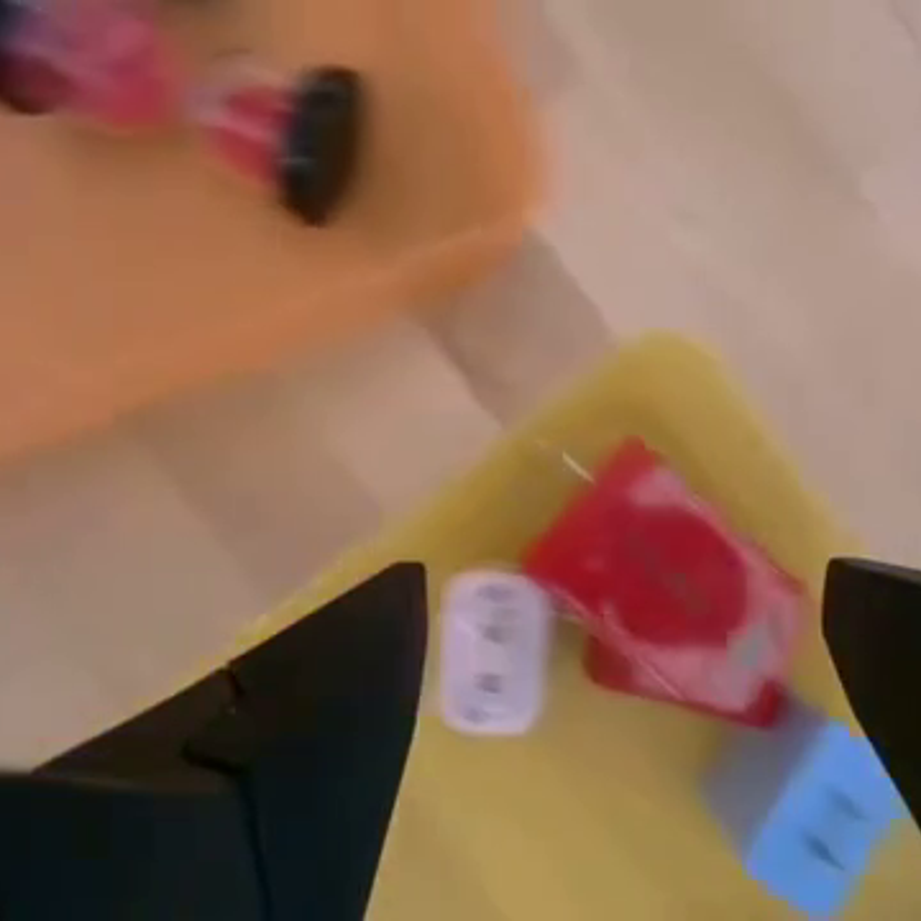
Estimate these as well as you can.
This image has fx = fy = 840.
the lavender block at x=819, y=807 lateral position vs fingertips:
Right by 0.056m.
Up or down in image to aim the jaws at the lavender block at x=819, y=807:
Down.
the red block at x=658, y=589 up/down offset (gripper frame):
Down by 0.051m.
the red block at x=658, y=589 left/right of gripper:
Right.
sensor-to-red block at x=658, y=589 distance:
0.214m.
